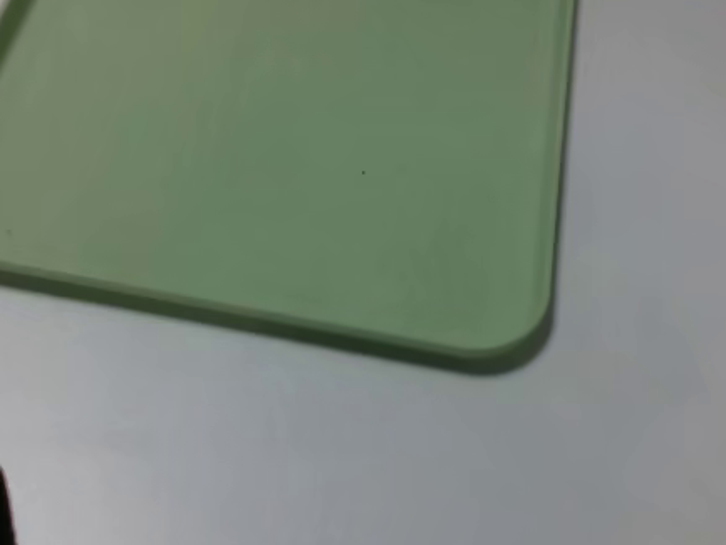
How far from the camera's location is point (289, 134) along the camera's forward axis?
17.64 inches

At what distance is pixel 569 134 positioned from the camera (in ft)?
1.516

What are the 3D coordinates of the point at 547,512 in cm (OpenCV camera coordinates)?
(6.5, 8.5, 36.4)

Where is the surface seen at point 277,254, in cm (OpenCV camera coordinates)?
(-3.5, -0.7, 41.3)

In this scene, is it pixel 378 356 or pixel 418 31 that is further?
pixel 418 31

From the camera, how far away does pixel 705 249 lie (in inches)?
17.02

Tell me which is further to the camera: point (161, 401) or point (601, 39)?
point (601, 39)

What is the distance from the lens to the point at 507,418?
382 mm

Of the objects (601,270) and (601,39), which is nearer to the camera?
(601,270)

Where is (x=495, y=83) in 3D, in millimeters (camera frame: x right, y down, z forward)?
(61, -88, 473)

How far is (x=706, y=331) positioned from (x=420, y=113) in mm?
155

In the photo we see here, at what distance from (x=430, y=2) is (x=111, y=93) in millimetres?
161

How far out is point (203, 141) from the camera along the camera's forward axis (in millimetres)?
443

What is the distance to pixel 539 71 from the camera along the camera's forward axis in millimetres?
479

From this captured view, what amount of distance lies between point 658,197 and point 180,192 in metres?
0.206

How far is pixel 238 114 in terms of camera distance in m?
0.452

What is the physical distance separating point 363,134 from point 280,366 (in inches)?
4.70

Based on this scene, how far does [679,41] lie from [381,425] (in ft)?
0.841

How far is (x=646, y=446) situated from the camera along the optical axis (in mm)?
380

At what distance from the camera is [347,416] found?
0.378 metres

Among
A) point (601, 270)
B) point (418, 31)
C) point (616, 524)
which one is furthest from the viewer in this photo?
point (418, 31)

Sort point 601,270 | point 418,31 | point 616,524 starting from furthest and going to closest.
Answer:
point 418,31 → point 601,270 → point 616,524

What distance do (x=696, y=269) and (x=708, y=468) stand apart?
89 millimetres
